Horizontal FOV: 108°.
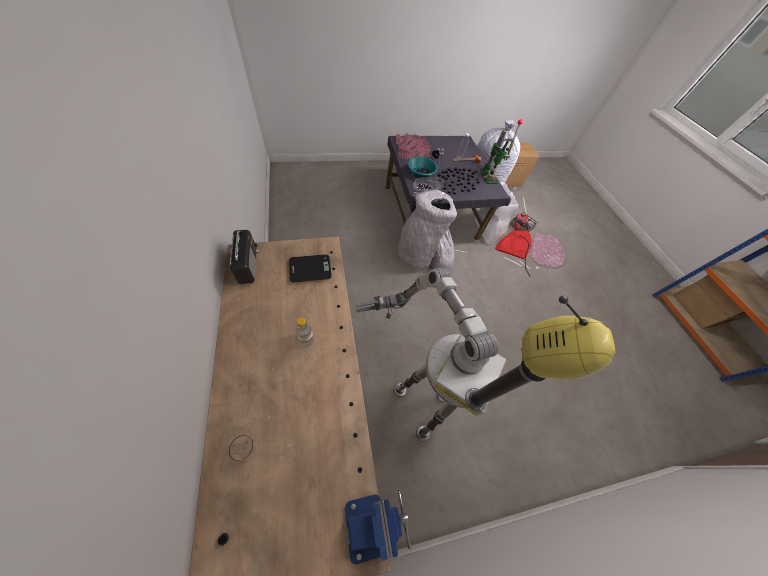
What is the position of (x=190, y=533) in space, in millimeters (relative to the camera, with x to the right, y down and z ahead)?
(-634, 805, 918)

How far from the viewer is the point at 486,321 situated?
251.3 centimetres

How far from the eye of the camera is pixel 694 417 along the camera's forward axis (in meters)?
2.25

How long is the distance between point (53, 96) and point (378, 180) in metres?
3.04

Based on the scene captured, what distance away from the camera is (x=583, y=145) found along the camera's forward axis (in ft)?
12.92

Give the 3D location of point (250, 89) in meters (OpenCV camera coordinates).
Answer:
(-1.306, -1.942, 2.742)

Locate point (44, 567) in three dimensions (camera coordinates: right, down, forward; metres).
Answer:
(-0.581, 0.478, 0.479)

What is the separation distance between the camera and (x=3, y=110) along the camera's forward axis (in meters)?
0.49

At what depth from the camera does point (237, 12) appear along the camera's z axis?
2.29 m

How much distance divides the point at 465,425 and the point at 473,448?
148 millimetres

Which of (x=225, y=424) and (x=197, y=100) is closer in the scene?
(x=225, y=424)

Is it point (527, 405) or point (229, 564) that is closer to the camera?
point (229, 564)

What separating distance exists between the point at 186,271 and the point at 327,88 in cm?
266.5

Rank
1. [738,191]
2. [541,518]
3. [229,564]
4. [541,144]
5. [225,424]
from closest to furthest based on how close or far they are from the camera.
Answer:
[229,564] → [225,424] → [541,518] → [738,191] → [541,144]

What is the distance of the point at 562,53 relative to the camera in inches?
119.02

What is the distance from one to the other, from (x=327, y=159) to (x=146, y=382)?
3292 millimetres

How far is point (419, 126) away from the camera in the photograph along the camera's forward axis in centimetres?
338.9

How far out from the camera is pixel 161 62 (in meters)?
1.07

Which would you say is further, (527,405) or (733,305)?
(733,305)

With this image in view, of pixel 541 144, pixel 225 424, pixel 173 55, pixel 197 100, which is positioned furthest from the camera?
pixel 541 144

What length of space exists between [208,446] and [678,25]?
16.957 feet

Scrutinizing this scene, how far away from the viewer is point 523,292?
2737 mm

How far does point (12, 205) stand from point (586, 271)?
3755 mm
